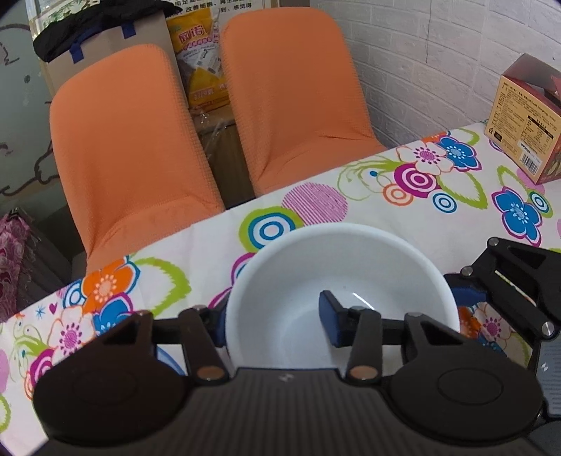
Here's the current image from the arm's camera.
Between the surface at (476,140) and the surface at (263,47), how far is it? Roughly is fine.
Answer: I get 0.50 metres.
Measure the surface at (201,366) to the surface at (424,272), straight line. Roughly is fine.
Answer: Around 0.11 metres, point to point.
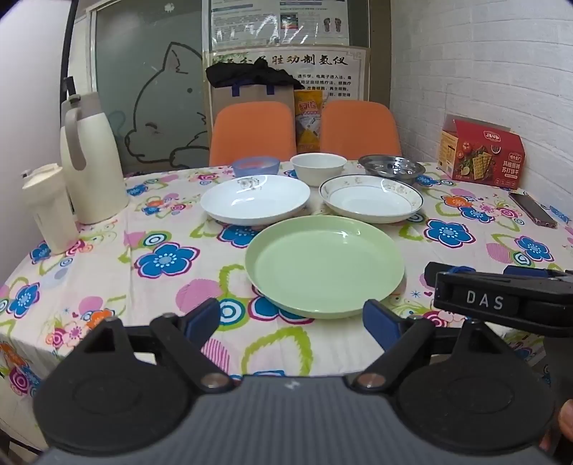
Between the surface at (105,93) and the surface at (293,277), how far is it? Roughly is fine.
Answer: I get 1.89 metres.
Measure the surface at (338,185) to the surface at (318,39), straight line. Roughly is fine.
Answer: Around 1.25 metres, point to point.
